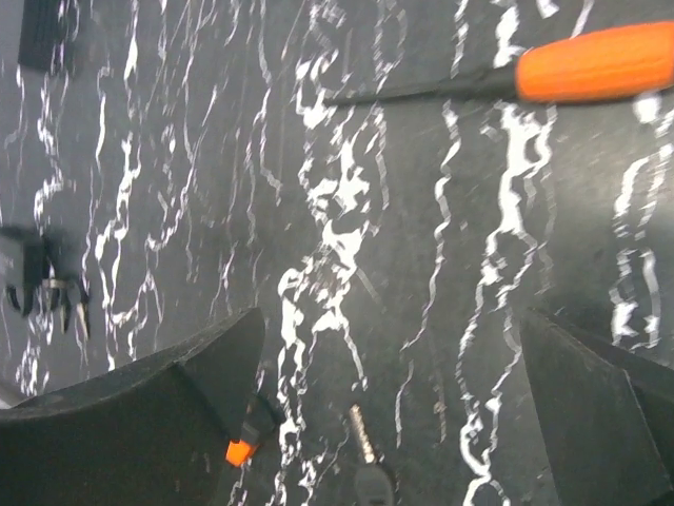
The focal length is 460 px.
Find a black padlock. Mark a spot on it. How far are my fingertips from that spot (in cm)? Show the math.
Where the fingertips would meet: at (373, 312), depth: about 14.9 cm
Black padlock: at (23, 266), depth: about 42.0 cm
Forward = object depth - fingertip depth = 42.0 - 14.9 = 27.1 cm
Right of the fingertips: about -34.0 cm
Down from the fingertips: about -1.0 cm
Total distance = sqrt(forward^2 + right^2 + down^2) = sqrt(27.1^2 + (-34.0)^2 + (-1.0)^2) = 43.5 cm
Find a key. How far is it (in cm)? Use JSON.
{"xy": [373, 482], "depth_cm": 28.2}
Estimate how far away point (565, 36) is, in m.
0.212
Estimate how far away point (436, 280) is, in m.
0.252
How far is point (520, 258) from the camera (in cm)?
23.0
